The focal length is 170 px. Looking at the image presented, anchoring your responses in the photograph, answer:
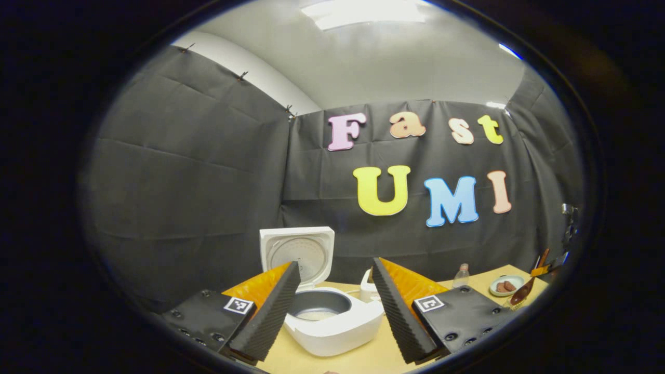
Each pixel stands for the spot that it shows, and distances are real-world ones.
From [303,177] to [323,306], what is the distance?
3.035 feet

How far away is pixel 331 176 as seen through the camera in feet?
3.573

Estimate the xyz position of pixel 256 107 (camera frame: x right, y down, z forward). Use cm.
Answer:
(-56.9, -69.1, 99.8)

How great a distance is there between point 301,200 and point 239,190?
0.424m

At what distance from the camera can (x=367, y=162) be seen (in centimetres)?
102.6

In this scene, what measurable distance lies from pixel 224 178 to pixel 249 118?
0.516 meters

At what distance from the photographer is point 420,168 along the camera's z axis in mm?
895

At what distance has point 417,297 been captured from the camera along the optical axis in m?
0.071

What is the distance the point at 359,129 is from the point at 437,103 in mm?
718

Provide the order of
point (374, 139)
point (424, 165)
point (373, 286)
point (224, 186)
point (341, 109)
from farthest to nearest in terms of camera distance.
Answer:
point (341, 109) > point (374, 139) > point (424, 165) > point (224, 186) > point (373, 286)

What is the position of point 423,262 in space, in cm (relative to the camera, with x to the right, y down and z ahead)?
(49.5, 45.4, 73.5)

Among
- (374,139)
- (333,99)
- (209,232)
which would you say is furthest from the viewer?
(333,99)

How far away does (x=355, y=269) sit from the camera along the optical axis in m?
0.866

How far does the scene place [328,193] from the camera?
106.2 centimetres

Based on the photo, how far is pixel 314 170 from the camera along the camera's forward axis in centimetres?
115.3

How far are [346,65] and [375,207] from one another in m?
2.325

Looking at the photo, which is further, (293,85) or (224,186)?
(293,85)

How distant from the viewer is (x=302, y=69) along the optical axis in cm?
191.3

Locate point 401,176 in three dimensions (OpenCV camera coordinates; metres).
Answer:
(0.403, -0.087, 0.920)

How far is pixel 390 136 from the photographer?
3.355ft

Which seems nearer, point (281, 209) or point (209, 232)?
point (209, 232)

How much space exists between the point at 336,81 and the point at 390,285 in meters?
2.935
